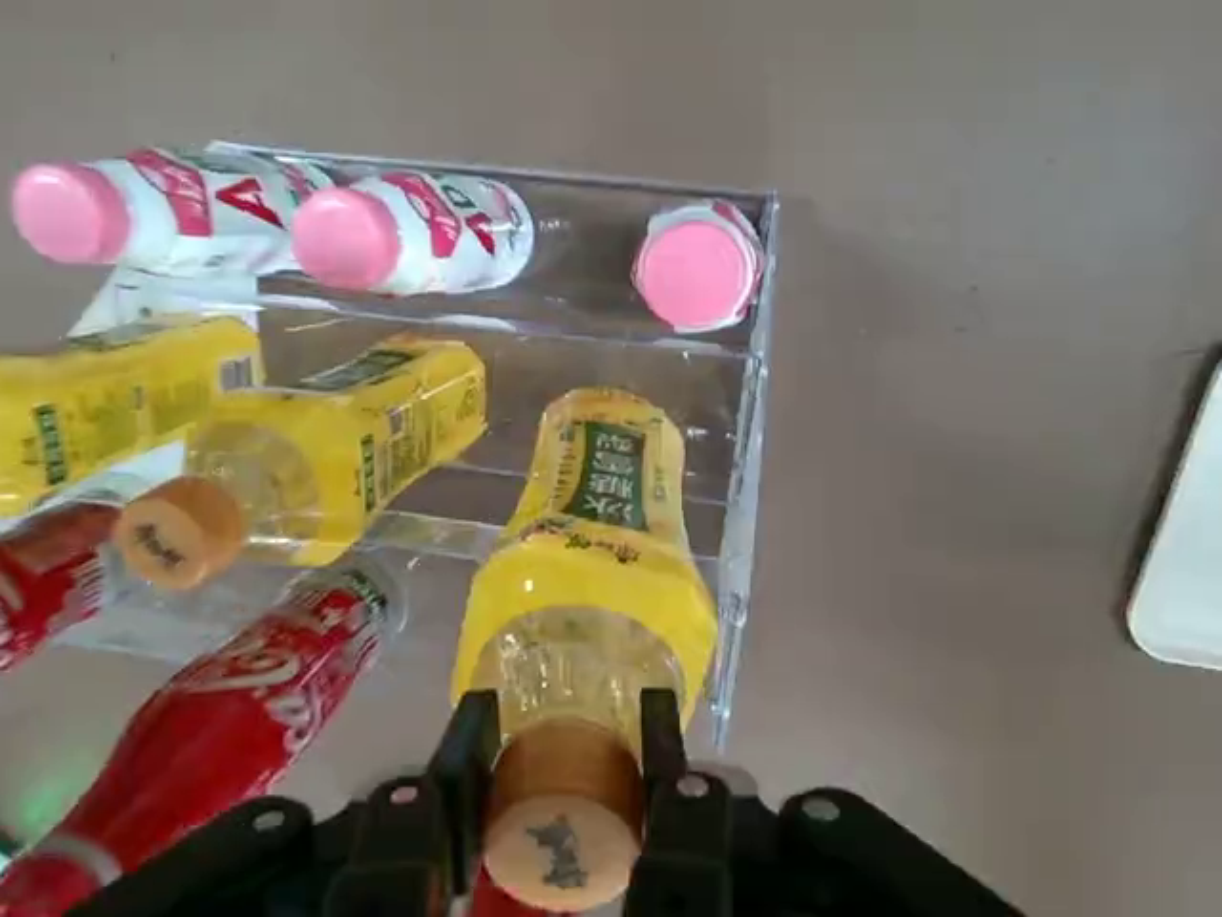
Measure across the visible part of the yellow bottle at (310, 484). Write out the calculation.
Actual size ≈ 6.2 cm
Edge pixels: (276, 389), (337, 556)
Size in the image = √((337 - 276)² + (556 - 389)²) = 178 px
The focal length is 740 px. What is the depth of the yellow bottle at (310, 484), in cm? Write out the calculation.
Distance = focal length × actual size / size in the image = 740 × 6.2 / 178 = 25.8 cm
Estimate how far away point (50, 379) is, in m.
0.286
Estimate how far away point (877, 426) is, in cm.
48.1
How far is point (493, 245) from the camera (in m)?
0.394
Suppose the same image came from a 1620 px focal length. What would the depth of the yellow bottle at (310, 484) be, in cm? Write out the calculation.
Distance = focal length × actual size / size in the image = 1620 × 6.2 / 178 = 56.4 cm
